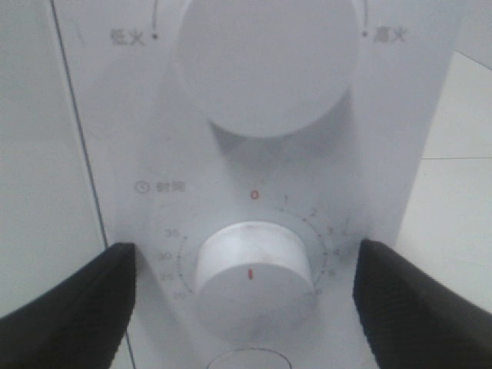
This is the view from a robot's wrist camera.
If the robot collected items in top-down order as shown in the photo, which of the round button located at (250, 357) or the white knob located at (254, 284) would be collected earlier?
The white knob.

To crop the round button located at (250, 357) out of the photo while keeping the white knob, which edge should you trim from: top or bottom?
Bottom.

